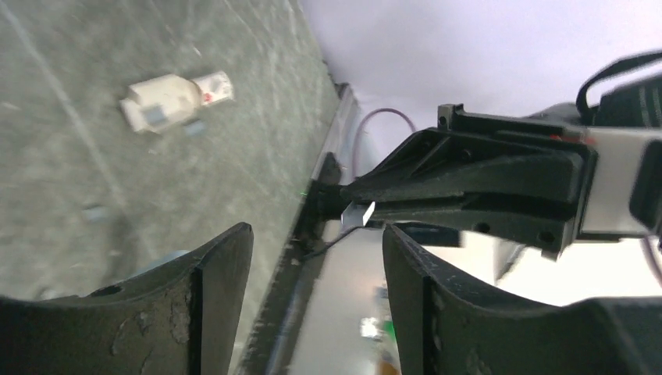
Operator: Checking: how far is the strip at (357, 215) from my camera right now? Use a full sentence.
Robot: The estimated depth of the strip at (357, 215) from the camera is 19.4cm.
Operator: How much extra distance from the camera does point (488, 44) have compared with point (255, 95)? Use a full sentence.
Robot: Relative to point (255, 95), point (488, 44) is further back by 13.5cm.
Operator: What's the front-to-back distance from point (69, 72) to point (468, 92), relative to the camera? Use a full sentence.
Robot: Relative to point (69, 72), point (468, 92) is further back by 42.9cm.
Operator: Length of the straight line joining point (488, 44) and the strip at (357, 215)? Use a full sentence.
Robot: distance from point (488, 44) to the strip at (357, 215) is roughly 55.6cm
